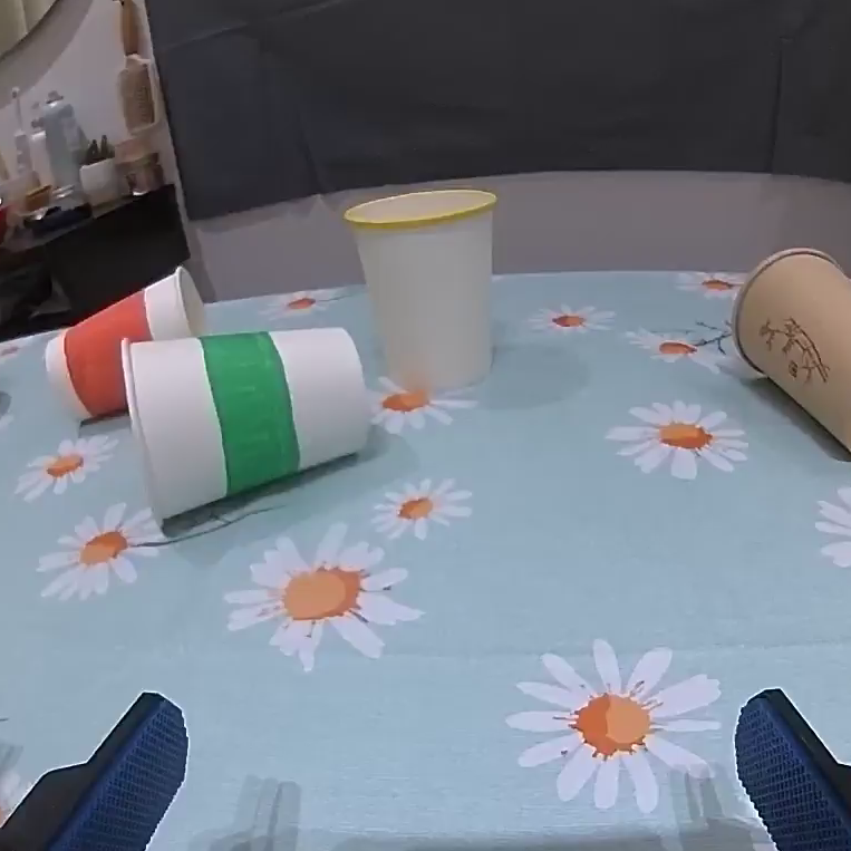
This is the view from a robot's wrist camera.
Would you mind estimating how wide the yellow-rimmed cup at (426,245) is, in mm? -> ~57 mm.
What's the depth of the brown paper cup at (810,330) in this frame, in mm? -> ~250 mm.
